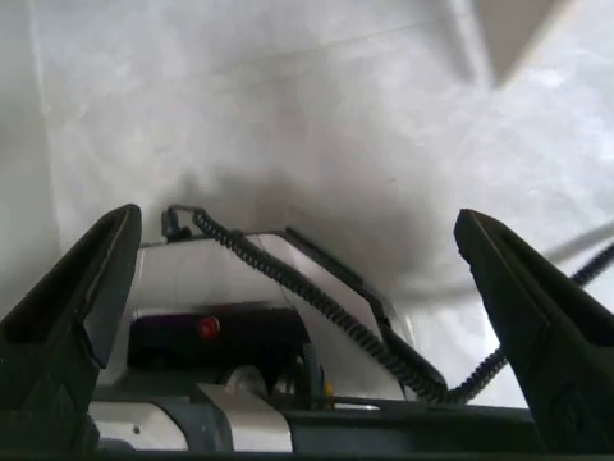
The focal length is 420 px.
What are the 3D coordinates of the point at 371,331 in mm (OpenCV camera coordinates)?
(79, 125, 526)

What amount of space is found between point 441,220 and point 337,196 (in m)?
0.183

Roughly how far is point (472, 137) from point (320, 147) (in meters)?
0.251

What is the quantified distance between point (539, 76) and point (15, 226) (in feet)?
3.192

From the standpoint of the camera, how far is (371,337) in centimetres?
51.5

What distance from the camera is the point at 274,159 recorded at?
2.571ft

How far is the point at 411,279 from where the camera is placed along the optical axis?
749 mm

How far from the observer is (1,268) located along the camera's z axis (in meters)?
0.750

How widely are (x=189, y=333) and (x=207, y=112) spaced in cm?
44.4

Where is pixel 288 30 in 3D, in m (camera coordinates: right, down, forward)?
(-0.034, -0.357, 0.736)

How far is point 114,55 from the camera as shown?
2.763 feet

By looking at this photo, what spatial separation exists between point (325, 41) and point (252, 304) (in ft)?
1.563

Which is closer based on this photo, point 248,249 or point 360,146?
point 248,249

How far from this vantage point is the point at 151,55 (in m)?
0.821

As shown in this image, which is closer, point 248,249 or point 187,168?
point 248,249

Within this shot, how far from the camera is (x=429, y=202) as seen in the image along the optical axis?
2.364 feet

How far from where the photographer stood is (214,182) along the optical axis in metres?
0.820

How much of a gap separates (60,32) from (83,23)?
0.063m

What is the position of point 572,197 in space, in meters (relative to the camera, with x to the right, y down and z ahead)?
(0.400, -0.050, 0.662)

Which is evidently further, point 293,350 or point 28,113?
point 28,113

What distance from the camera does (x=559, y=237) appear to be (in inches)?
26.45
